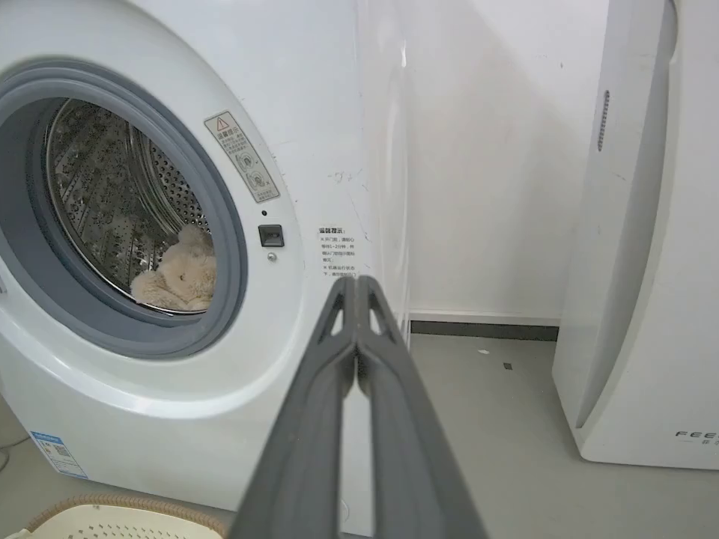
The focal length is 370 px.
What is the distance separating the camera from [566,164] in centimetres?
72.1

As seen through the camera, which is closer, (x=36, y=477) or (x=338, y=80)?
(x=338, y=80)

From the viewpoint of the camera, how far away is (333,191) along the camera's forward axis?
11.61 inches

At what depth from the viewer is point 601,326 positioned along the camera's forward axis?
533 millimetres

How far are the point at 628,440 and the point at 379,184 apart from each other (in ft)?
1.887

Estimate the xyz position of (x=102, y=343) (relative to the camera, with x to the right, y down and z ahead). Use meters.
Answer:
(-0.335, 0.097, 0.468)

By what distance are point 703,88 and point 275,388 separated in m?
0.519

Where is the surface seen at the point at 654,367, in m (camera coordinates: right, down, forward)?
(0.389, 0.130, 0.490)

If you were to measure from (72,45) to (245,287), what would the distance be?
10.28 inches

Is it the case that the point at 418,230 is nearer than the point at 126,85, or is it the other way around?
the point at 126,85

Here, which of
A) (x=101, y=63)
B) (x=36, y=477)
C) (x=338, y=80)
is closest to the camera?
(x=338, y=80)

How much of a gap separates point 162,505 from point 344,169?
19.05 inches

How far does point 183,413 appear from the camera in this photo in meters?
0.473

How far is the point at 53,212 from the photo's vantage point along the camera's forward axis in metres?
0.490

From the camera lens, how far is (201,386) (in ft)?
1.532

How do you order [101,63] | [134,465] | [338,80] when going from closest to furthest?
1. [338,80]
2. [101,63]
3. [134,465]

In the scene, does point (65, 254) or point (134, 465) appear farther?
point (134, 465)

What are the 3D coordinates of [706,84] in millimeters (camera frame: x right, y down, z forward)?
(327, -175, 341)

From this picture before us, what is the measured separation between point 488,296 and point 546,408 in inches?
10.56

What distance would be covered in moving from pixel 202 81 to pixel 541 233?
720 mm

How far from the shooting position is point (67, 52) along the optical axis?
0.998 ft

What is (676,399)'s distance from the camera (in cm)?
50.8

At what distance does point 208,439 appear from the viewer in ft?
1.580
